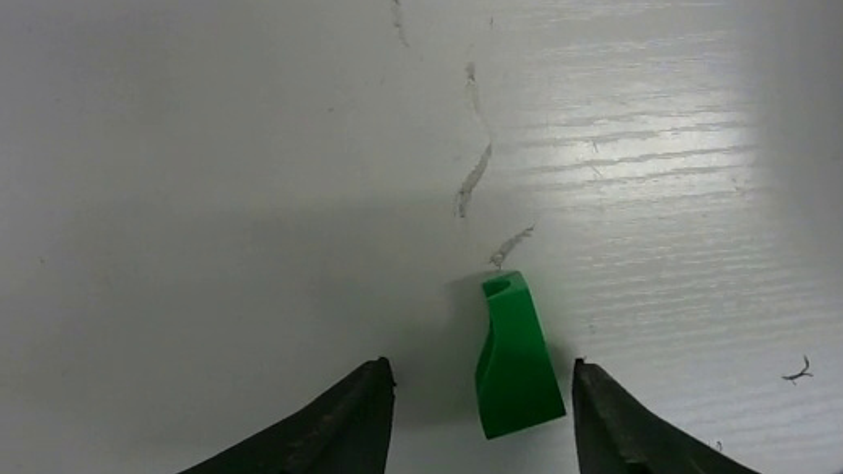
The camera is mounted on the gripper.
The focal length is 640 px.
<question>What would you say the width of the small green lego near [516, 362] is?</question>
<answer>0.016 m</answer>
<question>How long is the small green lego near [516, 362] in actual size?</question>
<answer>0.034 m</answer>
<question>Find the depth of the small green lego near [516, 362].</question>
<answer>0.139 m</answer>
